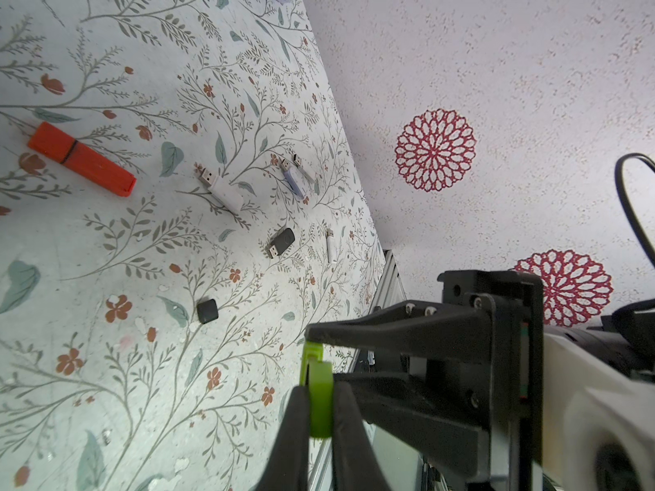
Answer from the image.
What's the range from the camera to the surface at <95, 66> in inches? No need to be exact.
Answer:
8 inches.
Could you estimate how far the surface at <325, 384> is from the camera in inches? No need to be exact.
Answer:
3 inches.
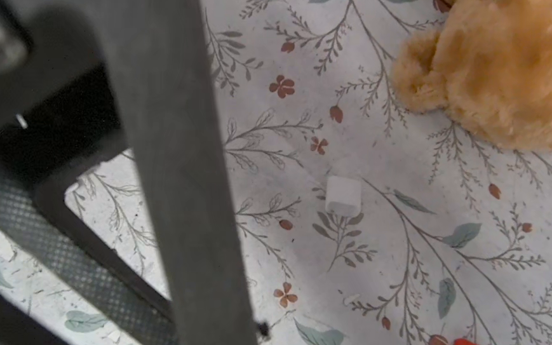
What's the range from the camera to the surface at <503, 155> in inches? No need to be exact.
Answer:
12 inches.
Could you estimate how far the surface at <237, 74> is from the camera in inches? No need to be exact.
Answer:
11 inches.
